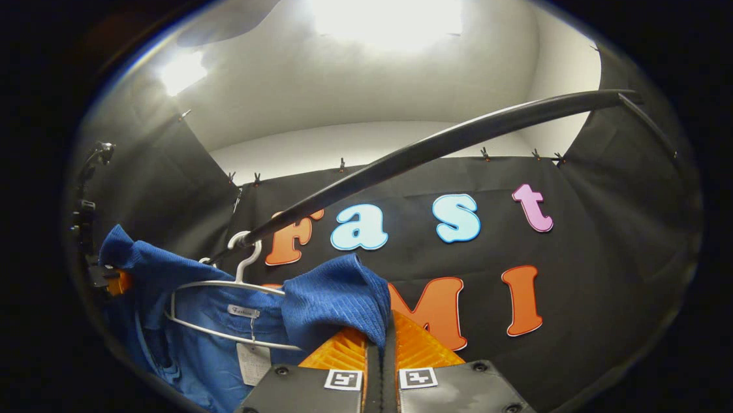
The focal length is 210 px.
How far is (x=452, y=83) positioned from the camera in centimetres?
132.2

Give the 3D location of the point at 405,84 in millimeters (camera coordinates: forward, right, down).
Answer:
(1399, 287, -1104)

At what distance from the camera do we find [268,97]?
61.31 inches

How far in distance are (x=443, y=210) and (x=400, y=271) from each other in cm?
30.2

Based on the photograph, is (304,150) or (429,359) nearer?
(429,359)

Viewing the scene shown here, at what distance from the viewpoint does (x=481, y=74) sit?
1.190m

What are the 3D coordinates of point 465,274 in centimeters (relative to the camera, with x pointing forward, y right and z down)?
(57.2, 30.6, 23.5)

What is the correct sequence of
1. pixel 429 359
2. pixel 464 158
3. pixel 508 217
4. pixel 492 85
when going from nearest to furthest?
pixel 429 359 → pixel 508 217 → pixel 464 158 → pixel 492 85

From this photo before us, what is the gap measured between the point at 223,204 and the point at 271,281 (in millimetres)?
526

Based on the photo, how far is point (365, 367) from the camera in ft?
0.219

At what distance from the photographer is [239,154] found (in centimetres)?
189.4

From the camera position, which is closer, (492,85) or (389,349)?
(389,349)

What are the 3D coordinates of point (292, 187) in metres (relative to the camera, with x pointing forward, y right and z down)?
(0.962, -0.355, -0.108)

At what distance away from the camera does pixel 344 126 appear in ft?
5.951

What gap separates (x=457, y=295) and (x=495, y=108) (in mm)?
1825

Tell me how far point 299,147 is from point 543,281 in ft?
6.330

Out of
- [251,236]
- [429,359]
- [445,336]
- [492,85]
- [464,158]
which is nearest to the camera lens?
[429,359]

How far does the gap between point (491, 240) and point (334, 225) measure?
1.895ft

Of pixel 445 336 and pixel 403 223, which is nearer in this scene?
pixel 445 336

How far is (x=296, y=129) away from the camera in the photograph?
6.324 ft

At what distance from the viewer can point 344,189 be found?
19.4 cm

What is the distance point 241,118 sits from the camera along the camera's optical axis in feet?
5.768

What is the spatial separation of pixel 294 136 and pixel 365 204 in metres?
1.451
